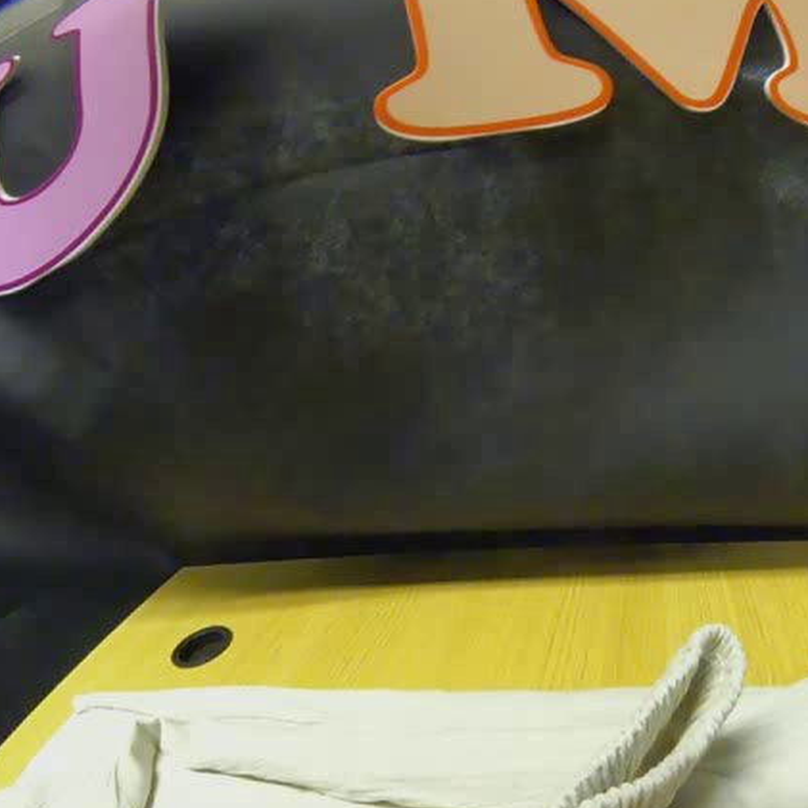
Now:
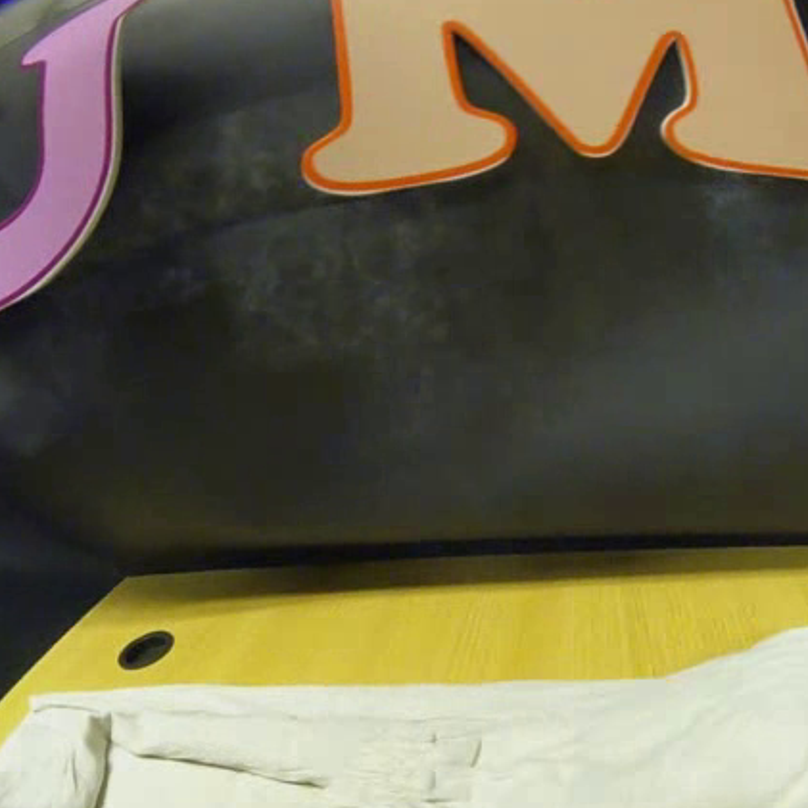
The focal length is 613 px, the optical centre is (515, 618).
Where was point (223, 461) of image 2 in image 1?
[288, 441]
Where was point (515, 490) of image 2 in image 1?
[616, 474]
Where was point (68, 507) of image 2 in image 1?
[115, 494]
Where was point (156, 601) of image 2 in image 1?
[213, 594]
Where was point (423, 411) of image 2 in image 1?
[515, 384]
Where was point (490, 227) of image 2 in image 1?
[586, 183]
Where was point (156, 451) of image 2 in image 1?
[212, 432]
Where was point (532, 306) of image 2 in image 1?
[636, 268]
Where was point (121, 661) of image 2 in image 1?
[175, 658]
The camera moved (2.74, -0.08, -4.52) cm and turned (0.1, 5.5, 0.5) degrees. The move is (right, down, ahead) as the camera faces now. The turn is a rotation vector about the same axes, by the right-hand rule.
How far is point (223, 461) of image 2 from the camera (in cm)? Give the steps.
In image 1: (288, 441)
Lens distortion: too large to triangulate
Depth: about 41.7 cm
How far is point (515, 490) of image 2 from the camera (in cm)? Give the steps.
In image 1: (616, 474)
Lens distortion: too large to triangulate
Depth: about 42.9 cm
